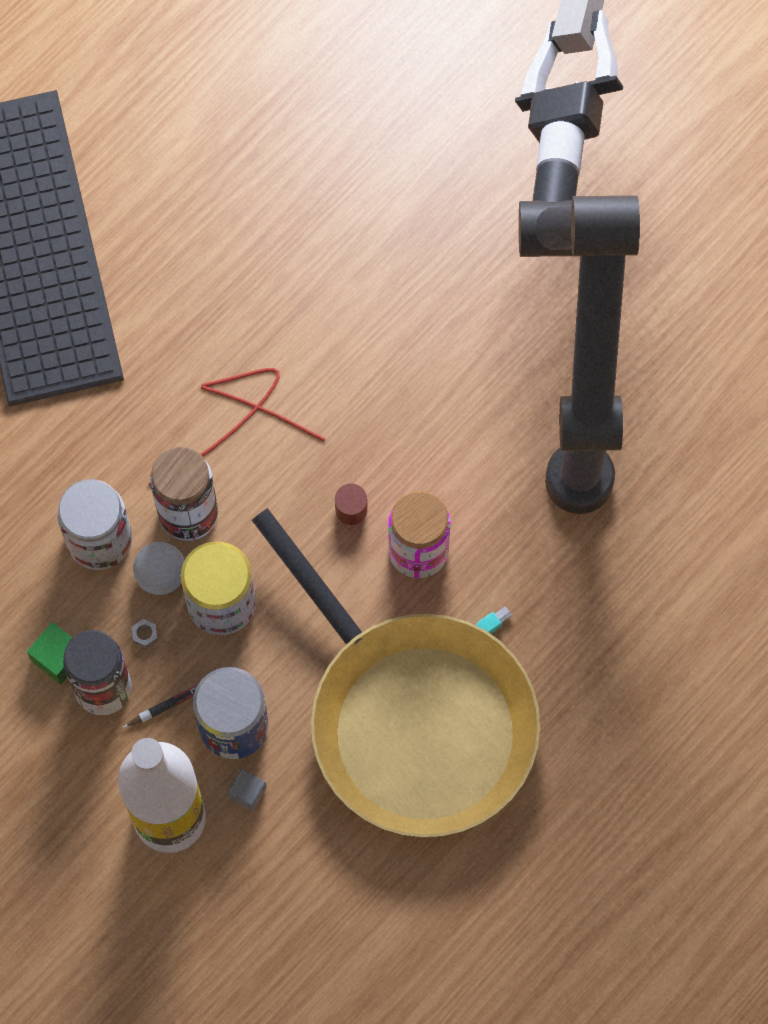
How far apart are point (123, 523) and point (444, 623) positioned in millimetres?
356

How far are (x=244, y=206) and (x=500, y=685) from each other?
624mm

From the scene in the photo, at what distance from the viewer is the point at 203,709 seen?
9.813ft

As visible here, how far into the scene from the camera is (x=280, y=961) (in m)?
3.02

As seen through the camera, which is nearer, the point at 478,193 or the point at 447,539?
the point at 447,539

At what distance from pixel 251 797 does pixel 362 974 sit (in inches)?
8.52

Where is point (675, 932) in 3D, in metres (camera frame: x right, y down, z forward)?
(0.303, 0.437, 3.031)

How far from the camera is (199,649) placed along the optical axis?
3124mm

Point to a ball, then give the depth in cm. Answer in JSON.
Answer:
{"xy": [158, 568], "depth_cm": 309.3}

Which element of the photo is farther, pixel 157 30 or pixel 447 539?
pixel 157 30

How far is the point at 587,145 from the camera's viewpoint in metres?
3.30

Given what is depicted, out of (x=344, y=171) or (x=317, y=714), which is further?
(x=344, y=171)

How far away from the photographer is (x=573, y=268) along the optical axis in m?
3.26

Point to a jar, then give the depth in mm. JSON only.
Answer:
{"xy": [419, 534], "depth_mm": 3039}

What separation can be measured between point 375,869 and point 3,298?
759 millimetres

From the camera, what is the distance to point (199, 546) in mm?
3047

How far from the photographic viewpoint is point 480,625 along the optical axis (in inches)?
122.71

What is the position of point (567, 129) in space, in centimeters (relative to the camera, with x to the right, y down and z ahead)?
(18.9, -39.5, 300.9)

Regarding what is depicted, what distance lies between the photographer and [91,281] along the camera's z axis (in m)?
3.23
